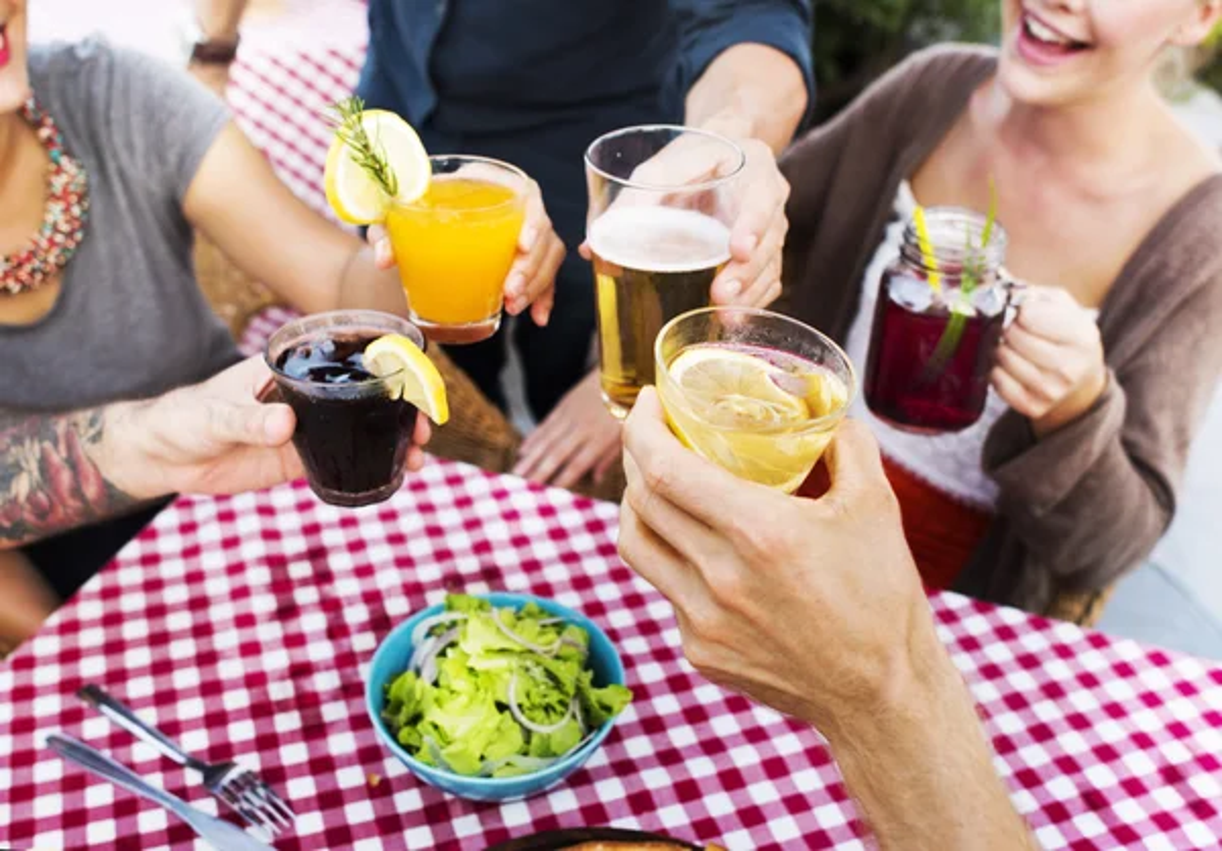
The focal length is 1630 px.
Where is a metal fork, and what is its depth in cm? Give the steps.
Location: (214, 774)
Opposite edges: (82, 689), (292, 823)
Size in the image = sqrt((292 - 82)^2 + (823 - 689)^2) = 249 px
Physical size ≈ 12.7 cm
Distance = focal length * physical size / size in the image = 1630 * 12.7 / 249 = 83.1 cm
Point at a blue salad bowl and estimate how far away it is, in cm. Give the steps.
Location: (489, 786)
Opposite edges: (367, 709), (624, 683)
Size in the image = sqrt((624 - 367)^2 + (709 - 683)^2) = 258 px
Physical size ≈ 13.7 cm
Distance = focal length * physical size / size in the image = 1630 * 13.7 / 258 = 86.6 cm
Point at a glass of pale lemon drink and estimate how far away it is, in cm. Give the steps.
Location: (752, 391)
Opposite edges: (656, 341), (834, 432)
Size in the image = sqrt((834 - 656)^2 + (432 - 341)^2) = 200 px
Physical size ≈ 9.3 cm
Distance = focal length * physical size / size in the image = 1630 * 9.3 / 200 = 75.8 cm
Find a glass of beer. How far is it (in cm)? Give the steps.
Location: (654, 241)
Opposite edges: (616, 416), (679, 127)
Size in the image = sqrt((679 - 616)^2 + (416 - 127)^2) = 296 px
Physical size ≈ 16.5 cm
Distance = focal length * physical size / size in the image = 1630 * 16.5 / 296 = 90.9 cm
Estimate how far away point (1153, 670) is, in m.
0.939
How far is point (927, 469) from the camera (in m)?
1.249
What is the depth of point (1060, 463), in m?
1.081
